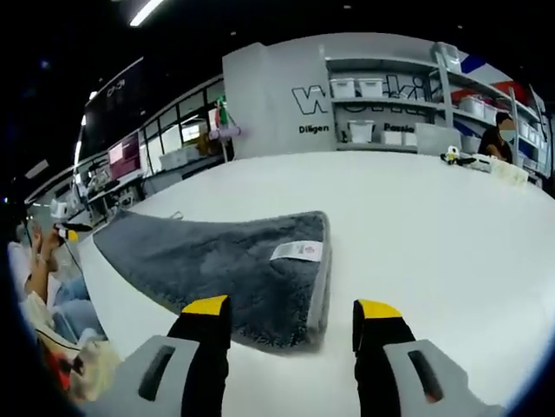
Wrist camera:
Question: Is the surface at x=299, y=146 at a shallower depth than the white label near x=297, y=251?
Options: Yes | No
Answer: No

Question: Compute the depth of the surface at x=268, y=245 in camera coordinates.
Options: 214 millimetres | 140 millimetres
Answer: 214 millimetres

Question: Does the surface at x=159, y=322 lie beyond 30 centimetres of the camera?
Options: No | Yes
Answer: No

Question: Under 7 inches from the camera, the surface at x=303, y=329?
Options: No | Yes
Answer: Yes

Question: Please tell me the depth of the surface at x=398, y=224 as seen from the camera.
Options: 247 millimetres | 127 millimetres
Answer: 247 millimetres

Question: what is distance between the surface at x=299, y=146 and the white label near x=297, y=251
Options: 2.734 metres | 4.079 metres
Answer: 2.734 metres

